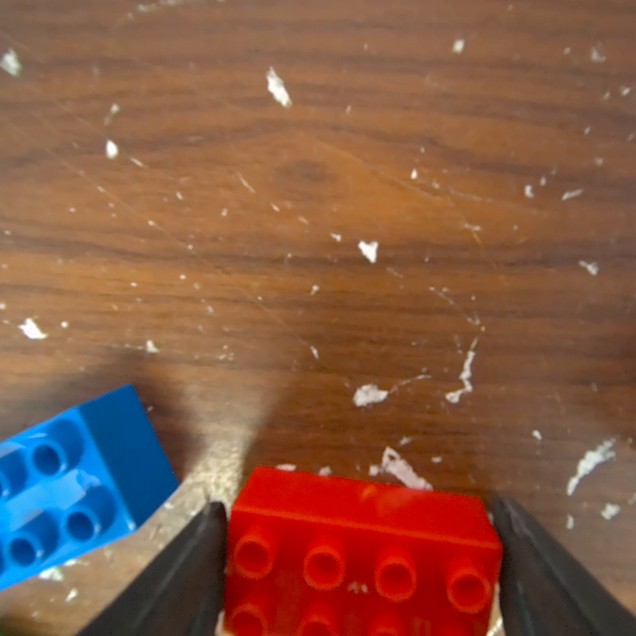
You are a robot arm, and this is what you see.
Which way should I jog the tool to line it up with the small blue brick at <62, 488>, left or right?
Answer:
left
